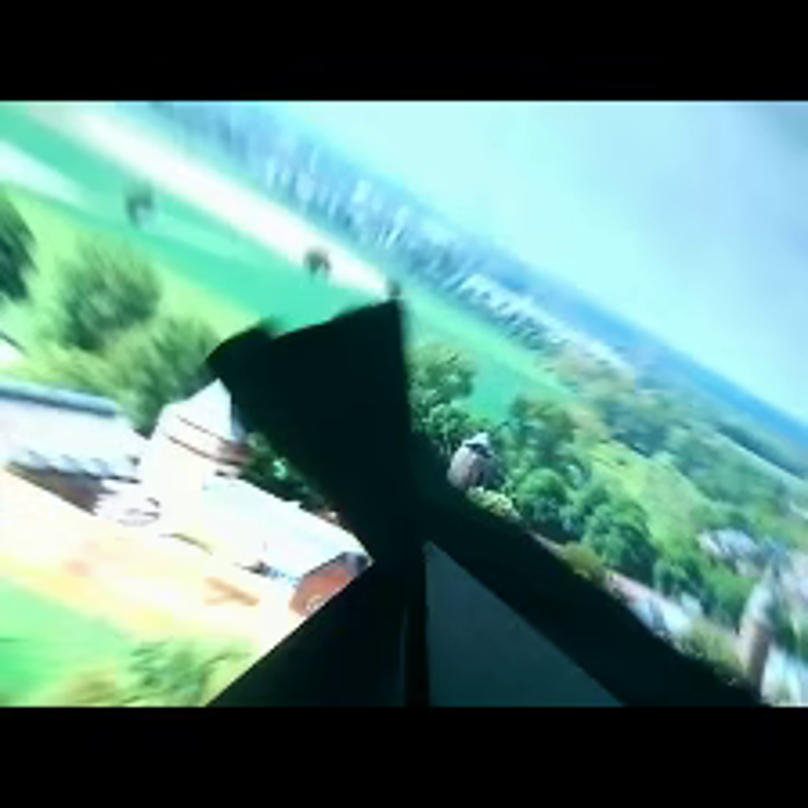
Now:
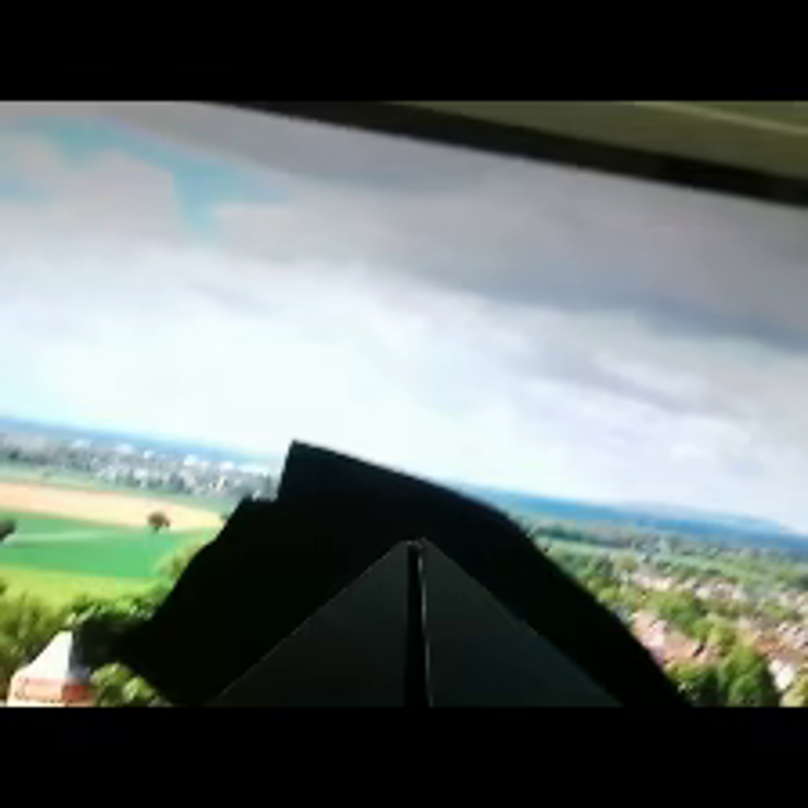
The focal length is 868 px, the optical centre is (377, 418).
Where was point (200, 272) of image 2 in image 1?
out of view
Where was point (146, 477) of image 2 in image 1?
[309, 200]
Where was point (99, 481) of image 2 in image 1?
[252, 181]
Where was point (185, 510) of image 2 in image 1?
[348, 259]
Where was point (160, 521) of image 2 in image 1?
[319, 262]
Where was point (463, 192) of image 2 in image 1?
out of view
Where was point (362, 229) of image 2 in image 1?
out of view
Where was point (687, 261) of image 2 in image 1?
out of view
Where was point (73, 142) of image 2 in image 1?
out of view
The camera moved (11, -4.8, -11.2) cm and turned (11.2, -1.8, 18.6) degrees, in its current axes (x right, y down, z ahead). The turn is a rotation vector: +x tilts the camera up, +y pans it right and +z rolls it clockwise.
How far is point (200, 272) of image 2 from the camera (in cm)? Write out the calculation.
Match in image 1: out of view, so can't triangulate
Estimated depth ≈ 64.9 cm
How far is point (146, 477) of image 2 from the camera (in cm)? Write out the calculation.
Match in image 1: (309, 200)
Lens distortion: small
Corrected for the turn = (309, 200) rotated by (-11.2, 1.8, -18.6) degrees = (300, 399)
Parallax in x = 300 − 146 = 154 px
Pixels from centre = 300 − 377 = -77 px
Depth = (focal length × move right − pixels from centre × move ahead) ÷ parallax = (868 × 11 − (-77) × (-11.2)) ÷ 154 = (9548 − 862.4) ÷ 154 = 8685.6 ÷ 154 = 56.4 cm
